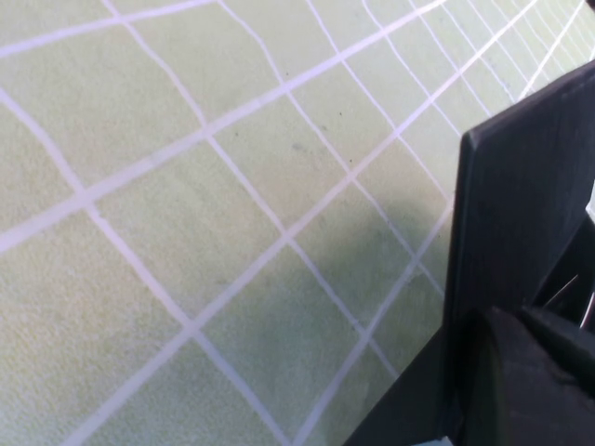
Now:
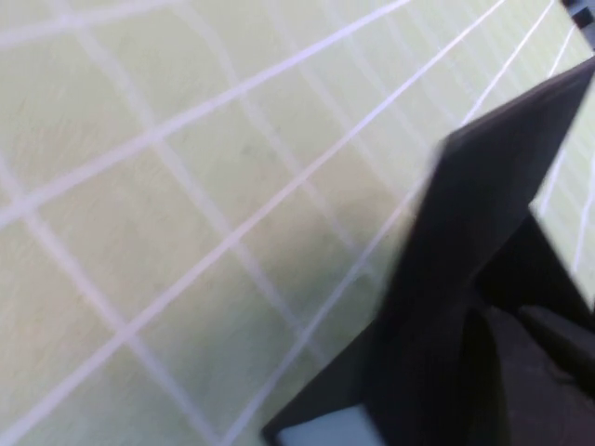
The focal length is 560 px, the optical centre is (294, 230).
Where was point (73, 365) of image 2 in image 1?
[140, 361]
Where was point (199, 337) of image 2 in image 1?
[262, 335]
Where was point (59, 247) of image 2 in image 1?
[121, 241]
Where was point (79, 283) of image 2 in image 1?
[142, 278]
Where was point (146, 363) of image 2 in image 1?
[211, 361]
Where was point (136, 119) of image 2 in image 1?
[189, 115]
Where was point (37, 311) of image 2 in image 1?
[103, 306]
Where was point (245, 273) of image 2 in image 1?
[303, 270]
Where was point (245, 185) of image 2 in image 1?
[297, 182]
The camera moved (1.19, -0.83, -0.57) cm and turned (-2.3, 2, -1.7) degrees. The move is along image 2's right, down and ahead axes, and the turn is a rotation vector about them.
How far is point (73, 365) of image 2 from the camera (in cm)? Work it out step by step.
Same point in image 1: (140, 361)
Lens distortion: small
Without the rotation = (140, 361) rotated by (2.3, -2, 1.7) degrees = (117, 334)
Parallax in x = 117 - 73 = 44 px
Pixels from centre = 117 - 294 = -177 px
Depth = (focal length × move right - pixels from centre × move ahead) / parallax = (560 × 1.19 - (-177) × (-0.57)) / 44 = (666.4 - 100.89) / 44 = 565.51 / 44 = 12.9 cm
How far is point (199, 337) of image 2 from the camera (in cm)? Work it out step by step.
Same point in image 1: (262, 335)
Lens distortion: small
Without the rotation = (262, 335) rotated by (2.3, -2, 1.7) degrees = (240, 311)
Parallax in x = 240 - 199 = 41 px
Pixels from centre = 240 - 294 = -54 px
Depth = (focal length × move right - pixels from centre × move ahead) / parallax = (560 × 1.19 - (-54) × (-0.57)) / 41 = (666.4 - 30.78) / 41 = 635.62 / 41 = 15.5 cm
